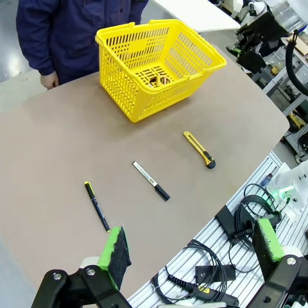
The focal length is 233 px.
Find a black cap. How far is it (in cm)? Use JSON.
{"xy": [162, 192], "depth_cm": 60.6}
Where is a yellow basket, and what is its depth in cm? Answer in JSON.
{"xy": [128, 103], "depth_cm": 62.0}
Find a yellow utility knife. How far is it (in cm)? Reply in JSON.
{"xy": [199, 149], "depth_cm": 72.5}
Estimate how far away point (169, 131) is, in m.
0.724
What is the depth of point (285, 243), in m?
0.879
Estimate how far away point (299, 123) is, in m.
2.437
